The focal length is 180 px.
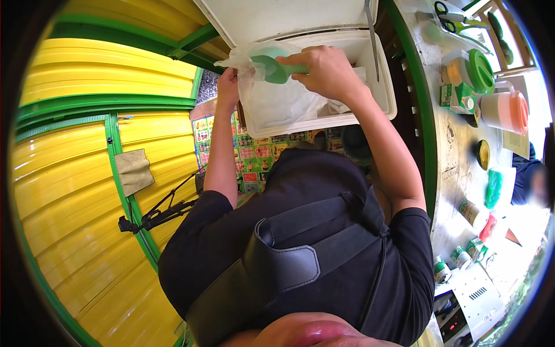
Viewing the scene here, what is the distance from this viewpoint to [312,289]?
145 mm

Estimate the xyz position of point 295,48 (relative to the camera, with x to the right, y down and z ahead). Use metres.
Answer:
(0.023, -0.258, 0.322)

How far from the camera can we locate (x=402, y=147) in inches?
10.03

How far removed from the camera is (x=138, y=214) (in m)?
0.793

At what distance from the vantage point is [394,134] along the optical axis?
0.257 metres

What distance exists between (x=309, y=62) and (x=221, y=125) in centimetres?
25.4

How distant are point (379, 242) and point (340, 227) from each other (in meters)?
0.061

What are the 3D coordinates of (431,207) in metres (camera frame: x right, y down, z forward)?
(0.509, 0.139, 0.451)

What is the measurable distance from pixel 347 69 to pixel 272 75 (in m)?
0.219

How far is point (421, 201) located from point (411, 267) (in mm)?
135

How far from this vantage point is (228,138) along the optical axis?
0.415 meters

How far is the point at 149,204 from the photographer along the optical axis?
912 mm

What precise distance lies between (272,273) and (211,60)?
82.4 cm

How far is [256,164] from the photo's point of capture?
143.9 centimetres

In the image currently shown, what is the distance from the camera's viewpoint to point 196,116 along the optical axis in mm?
1482

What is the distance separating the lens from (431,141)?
0.412m

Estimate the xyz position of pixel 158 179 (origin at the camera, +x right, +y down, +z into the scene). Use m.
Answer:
(-0.901, 0.082, 1.037)

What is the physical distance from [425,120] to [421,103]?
5.5 cm
